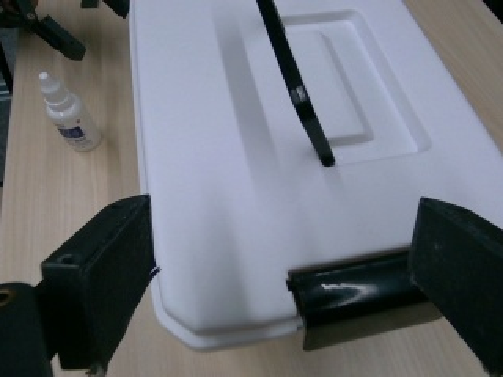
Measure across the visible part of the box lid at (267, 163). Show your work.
Real size ≈ 17.6 cm
Opposite edges: (141, 178), (492, 139)
Size in the image = √((492 - 141)² + (178 - 139)²) = 353 px
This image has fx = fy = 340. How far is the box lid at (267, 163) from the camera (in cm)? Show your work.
Depth = focal length × real size / size in the image = 340 × 17.6 / 353 = 17.0 cm
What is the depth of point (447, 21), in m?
0.446
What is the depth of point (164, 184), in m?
0.150
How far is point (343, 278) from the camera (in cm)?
13.4
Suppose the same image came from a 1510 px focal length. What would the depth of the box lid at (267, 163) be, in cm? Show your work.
Depth = focal length × real size / size in the image = 1510 × 17.6 / 353 = 75.3 cm
